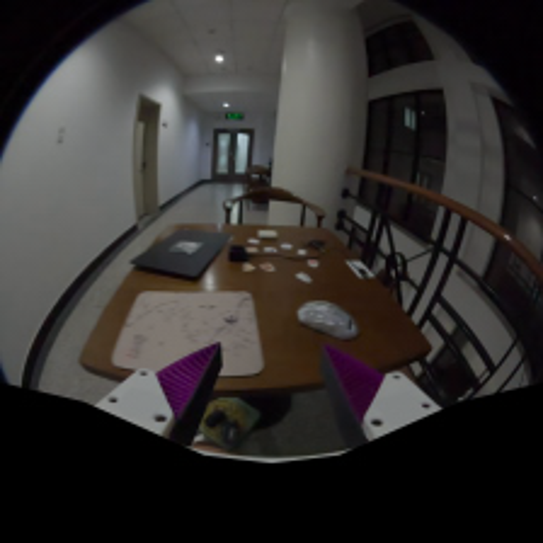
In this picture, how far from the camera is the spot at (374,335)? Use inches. 14.8
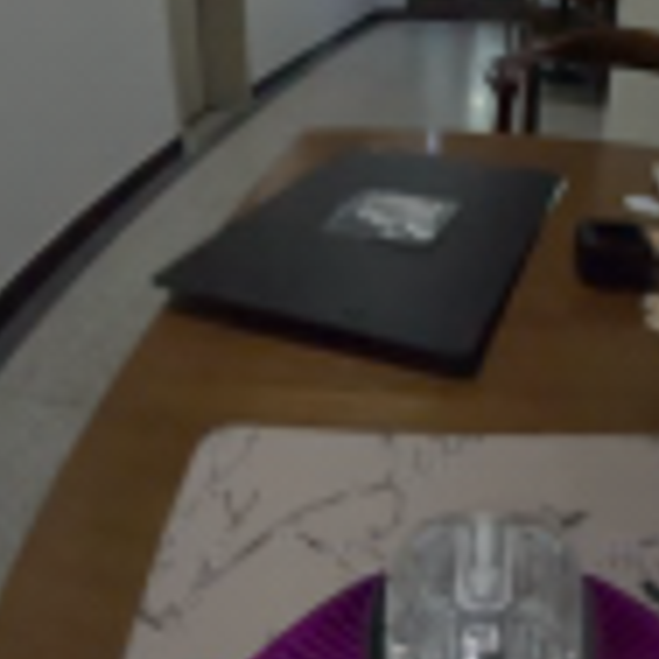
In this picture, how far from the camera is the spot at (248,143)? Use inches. 125.4
